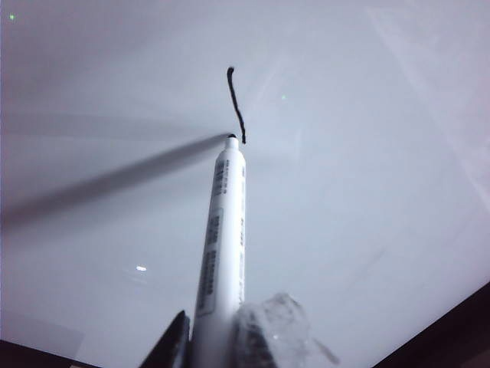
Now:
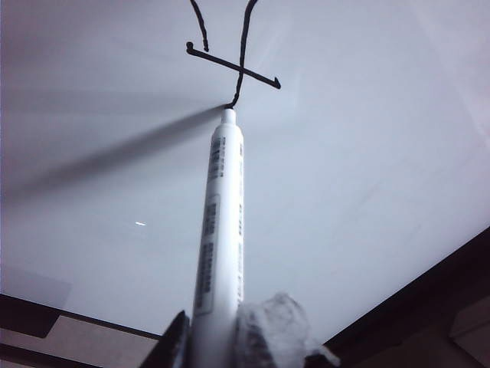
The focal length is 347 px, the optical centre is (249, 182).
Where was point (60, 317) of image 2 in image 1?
[72, 366]
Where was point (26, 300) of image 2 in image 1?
[36, 349]
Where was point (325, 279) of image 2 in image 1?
[337, 330]
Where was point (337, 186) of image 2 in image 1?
[351, 246]
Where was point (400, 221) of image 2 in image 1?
[408, 277]
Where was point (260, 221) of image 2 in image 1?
[278, 276]
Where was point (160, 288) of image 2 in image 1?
hidden
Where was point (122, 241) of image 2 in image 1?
[145, 293]
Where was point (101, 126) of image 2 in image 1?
[143, 191]
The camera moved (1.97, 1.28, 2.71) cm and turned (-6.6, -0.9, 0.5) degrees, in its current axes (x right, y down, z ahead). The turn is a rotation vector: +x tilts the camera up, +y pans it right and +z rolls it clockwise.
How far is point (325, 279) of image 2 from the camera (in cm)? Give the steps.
Match in image 1: (337, 330)
Lens distortion: small
With the camera's turn undone = (337, 330) rotated by (6.6, 0.9, -0.5) degrees = (340, 285)
Parallax in x = 340 - 325 = 15 px
Pixels from centre = 340 - 249 = 91 px
Depth = (focal length · move right - pixels from centre · move ahead) / parallax = (347 · 1.97 - 91 · 2.71) / 15 = (683.59 - 246.61) / 15 = 436.98 / 15 = 29.1 cm
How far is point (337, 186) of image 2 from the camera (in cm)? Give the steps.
Match in image 1: (351, 246)
Lens distortion: small
With the camera's turn undone = (351, 246) rotated by (6.6, 0.9, -0.5) degrees = (356, 205)
Parallax in x = 356 - 337 = 19 px
Pixels from centre = 356 - 249 = 107 px
Depth = (focal length · move right - pixels from centre · move ahead) / parallax = (347 · 1.97 - 107 · 2.71) / 19 = (683.59 - 289.97) / 19 = 393.62 / 19 = 20.7 cm
